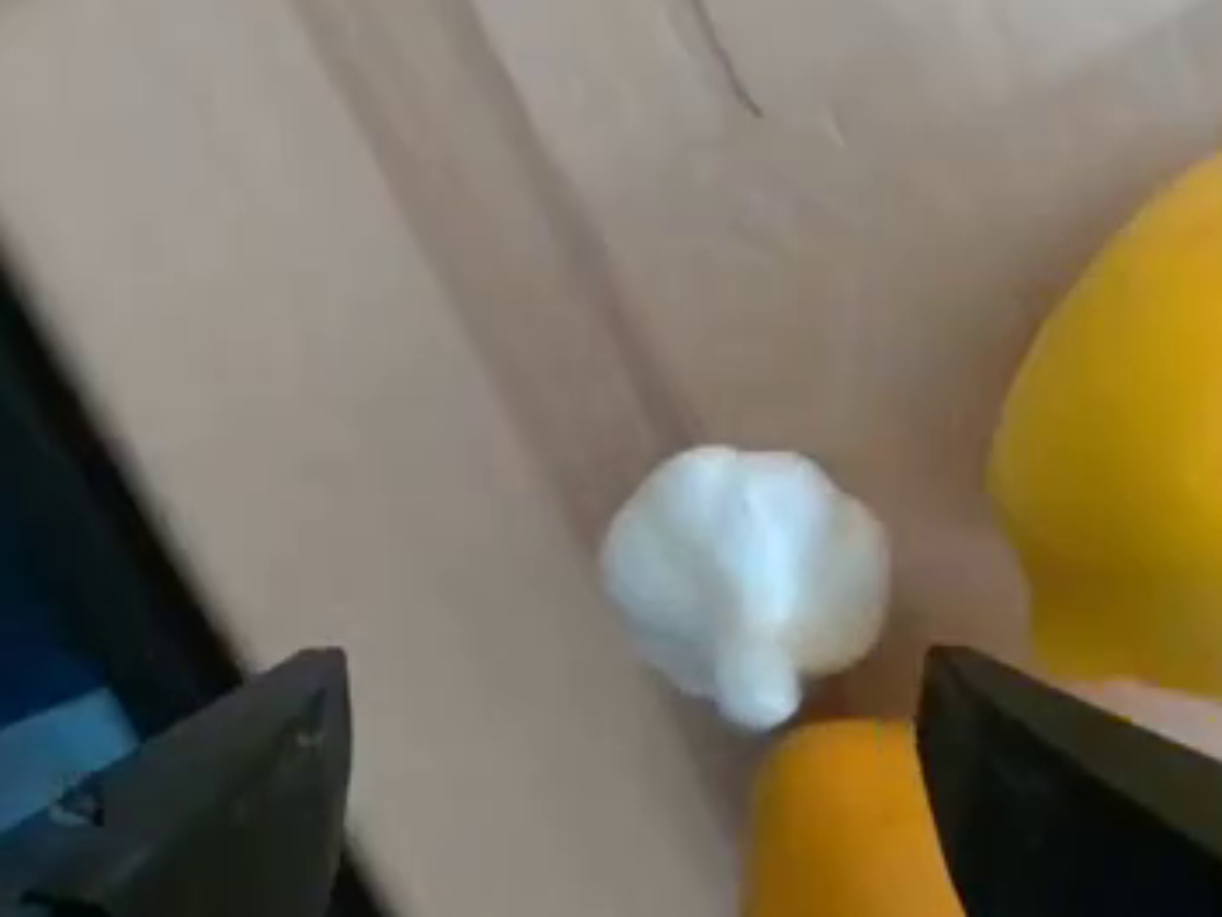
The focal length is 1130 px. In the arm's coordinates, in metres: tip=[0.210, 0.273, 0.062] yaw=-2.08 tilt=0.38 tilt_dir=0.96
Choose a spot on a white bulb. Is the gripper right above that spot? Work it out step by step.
White bulb: at (744, 554)
Going straight down, the gripper lands at: (723, 590)
Error right in the picture ≈ 0.002 m
Error up in the picture ≈ 0.005 m
Picture right, in the arm's axes = (cos(yaw), sin(yaw)) = (cos(-2.08), sin(-2.08)) = (-0.487, -0.873)
Picture up, in the arm's axes = (-sin(yaw), cos(yaw)) = (0.873, -0.487)
Move = error right × picture right + error up × picture up = 0.002 × (-0.487, -0.873) + 0.005 × (0.873, -0.487) = (0.003, -0.004) m
New position = tip + move = (0.210, 0.273) + (0.003, -0.004) = (0.213, 0.269) m
Length of the move = √(0.003² + (-0.004)²) = 0.005 m
Lined up (within 0.02 m)? 0.005 < 0.02, so yes
